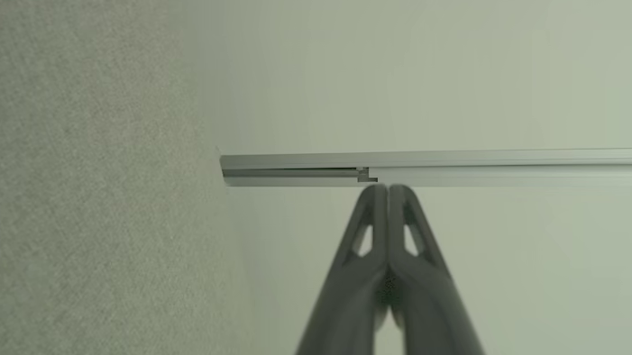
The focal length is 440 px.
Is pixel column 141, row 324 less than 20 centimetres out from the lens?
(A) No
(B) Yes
A

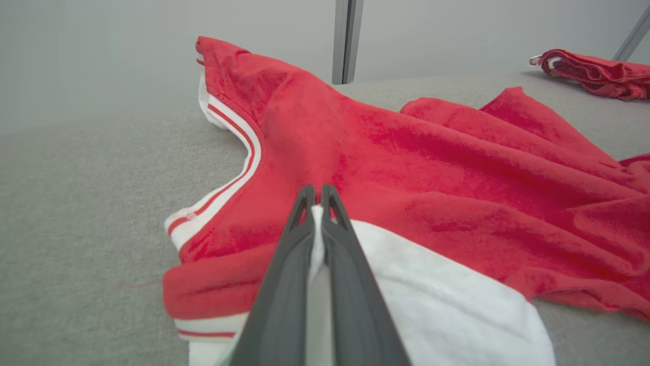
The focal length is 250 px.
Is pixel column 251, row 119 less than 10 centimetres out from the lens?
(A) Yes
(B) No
B

